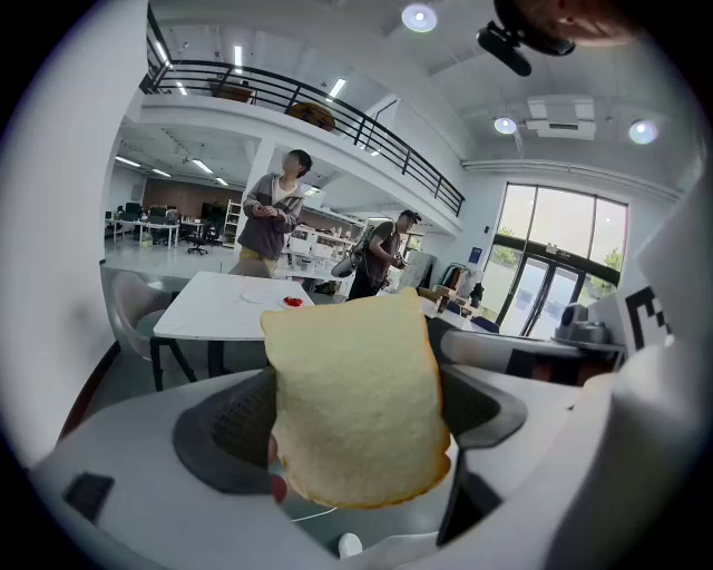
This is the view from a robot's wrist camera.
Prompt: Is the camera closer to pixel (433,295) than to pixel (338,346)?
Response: no

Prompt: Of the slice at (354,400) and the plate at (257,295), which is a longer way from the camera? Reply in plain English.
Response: The plate lies farther out.

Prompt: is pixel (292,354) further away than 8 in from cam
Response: no

